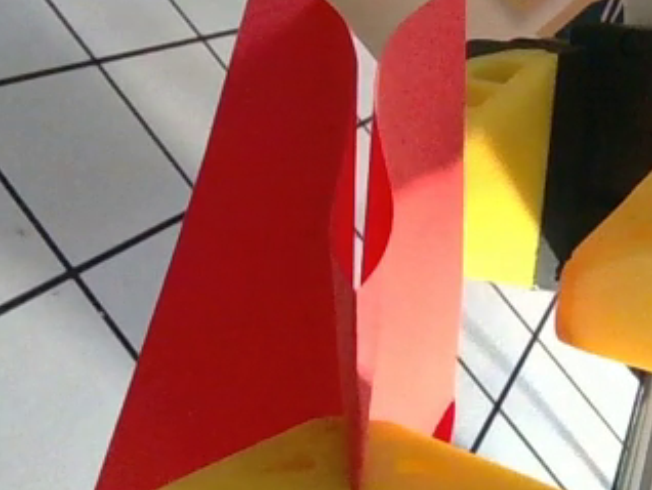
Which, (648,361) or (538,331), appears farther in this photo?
(538,331)

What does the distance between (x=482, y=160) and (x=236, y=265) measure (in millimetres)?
65

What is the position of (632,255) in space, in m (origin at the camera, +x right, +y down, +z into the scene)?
(0.047, 0.001, 0.125)

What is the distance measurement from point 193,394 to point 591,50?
0.129 m

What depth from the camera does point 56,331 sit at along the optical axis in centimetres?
33.4

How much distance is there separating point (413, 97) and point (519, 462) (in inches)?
16.46

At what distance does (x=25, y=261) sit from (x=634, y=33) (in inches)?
10.17

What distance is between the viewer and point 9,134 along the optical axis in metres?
0.371

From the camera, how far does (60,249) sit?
0.357 meters

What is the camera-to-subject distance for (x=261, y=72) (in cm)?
12.9

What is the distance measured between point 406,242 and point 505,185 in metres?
0.063

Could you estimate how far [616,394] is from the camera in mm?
631

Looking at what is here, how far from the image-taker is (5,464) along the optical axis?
0.293 meters

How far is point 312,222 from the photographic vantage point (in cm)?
12.4

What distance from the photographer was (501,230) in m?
0.180

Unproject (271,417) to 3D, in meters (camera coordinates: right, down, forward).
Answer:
(-0.008, 0.025, 0.122)

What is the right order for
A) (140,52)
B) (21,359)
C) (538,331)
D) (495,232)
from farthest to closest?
(538,331) > (140,52) > (21,359) > (495,232)

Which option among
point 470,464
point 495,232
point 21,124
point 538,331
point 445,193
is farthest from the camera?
point 538,331

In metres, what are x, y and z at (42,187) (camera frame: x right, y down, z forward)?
(-0.129, -0.026, 0.368)

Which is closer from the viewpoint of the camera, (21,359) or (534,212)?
(534,212)

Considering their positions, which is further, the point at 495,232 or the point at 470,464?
the point at 495,232

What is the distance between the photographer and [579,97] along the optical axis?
19.3 cm

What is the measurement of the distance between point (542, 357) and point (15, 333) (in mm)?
385
